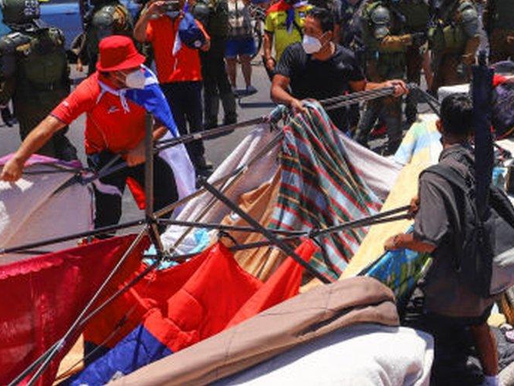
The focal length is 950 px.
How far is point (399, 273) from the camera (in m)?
4.336
